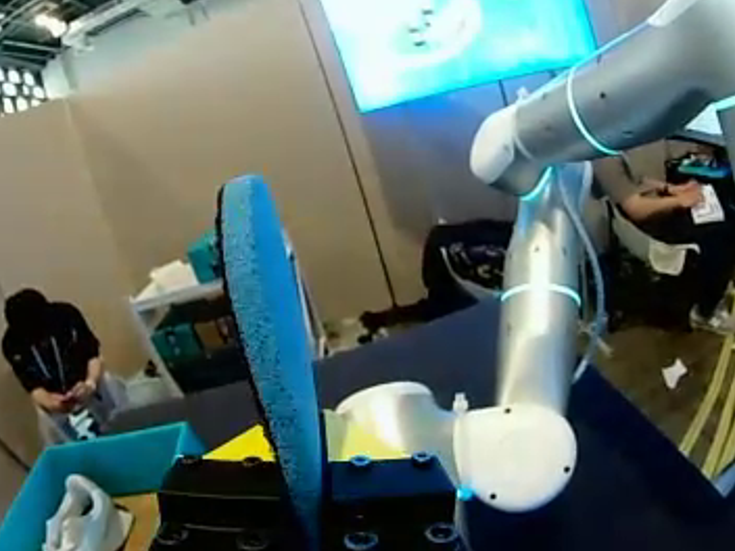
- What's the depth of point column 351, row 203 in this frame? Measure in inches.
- I'd estimate 86.3 in.
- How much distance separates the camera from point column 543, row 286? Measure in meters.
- Roughly 0.474 m from the viewpoint.
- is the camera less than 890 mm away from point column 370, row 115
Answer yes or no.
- No.
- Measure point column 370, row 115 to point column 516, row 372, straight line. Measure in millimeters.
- The distance is about 1790 mm.
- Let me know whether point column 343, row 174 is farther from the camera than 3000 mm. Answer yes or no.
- No.
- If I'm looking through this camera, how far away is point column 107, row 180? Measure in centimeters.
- Approximately 215.3 cm.
